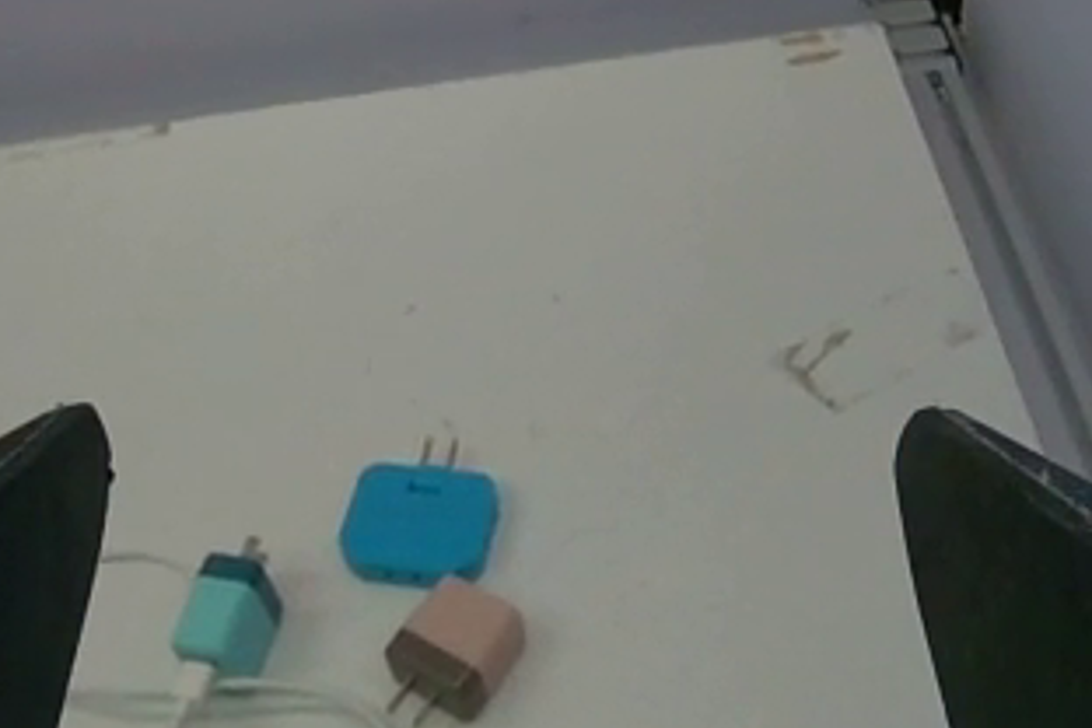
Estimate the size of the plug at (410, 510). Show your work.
Real span ≈ 6.5 cm
Endpoints: (352, 502), (494, 522)
Span in pixels = √((494 - 352)² + (522 - 502)²) = 143 px
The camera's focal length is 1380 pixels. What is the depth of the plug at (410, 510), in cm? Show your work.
Distance from the camera = focal length × real span / span in pixels = 1380 × 6.5 / 143 = 62.7 cm
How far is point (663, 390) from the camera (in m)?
0.659
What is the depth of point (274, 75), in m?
0.879
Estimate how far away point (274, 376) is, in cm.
70.0
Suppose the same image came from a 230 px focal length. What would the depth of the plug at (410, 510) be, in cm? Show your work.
Distance from the camera = focal length × real span / span in pixels = 230 × 6.5 / 143 = 10.5 cm
